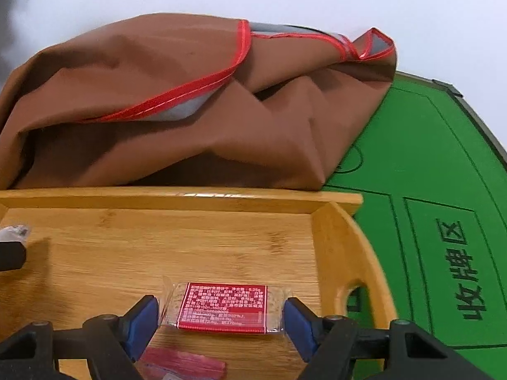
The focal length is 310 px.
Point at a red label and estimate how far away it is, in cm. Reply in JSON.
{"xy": [210, 306], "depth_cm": 14.9}
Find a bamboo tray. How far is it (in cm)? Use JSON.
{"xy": [102, 248], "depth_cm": 22.8}
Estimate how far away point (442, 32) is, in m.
0.412
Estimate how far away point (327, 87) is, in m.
0.339
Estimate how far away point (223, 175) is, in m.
0.233
